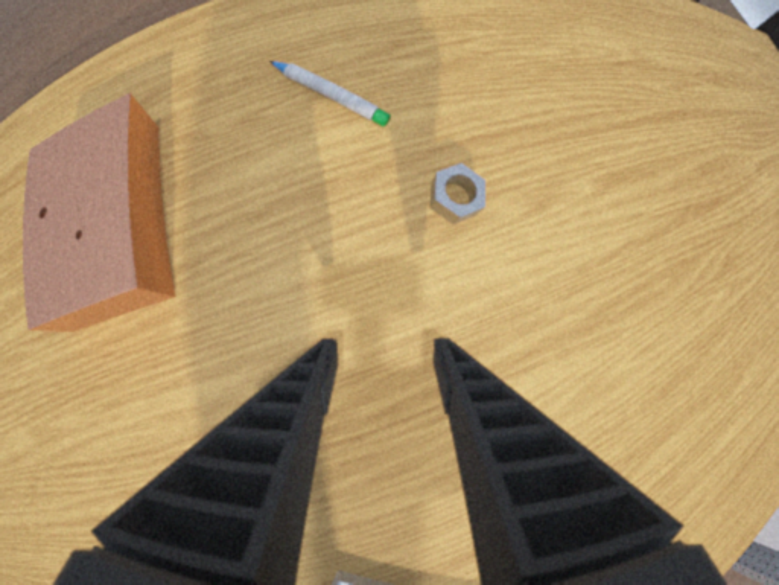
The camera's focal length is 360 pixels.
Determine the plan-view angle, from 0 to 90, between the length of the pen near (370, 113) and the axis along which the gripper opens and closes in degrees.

33°.

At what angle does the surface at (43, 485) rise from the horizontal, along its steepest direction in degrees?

0°.

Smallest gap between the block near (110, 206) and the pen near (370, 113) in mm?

78 millimeters.

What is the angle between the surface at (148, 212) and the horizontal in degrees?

90°.

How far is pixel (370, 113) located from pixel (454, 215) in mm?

72 millimeters.

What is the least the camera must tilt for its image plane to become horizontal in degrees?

9°.

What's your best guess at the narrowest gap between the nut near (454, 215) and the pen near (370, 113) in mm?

41 millimeters.

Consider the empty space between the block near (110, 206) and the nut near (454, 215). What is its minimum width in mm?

140 millimeters.

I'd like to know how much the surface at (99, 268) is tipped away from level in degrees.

0°.

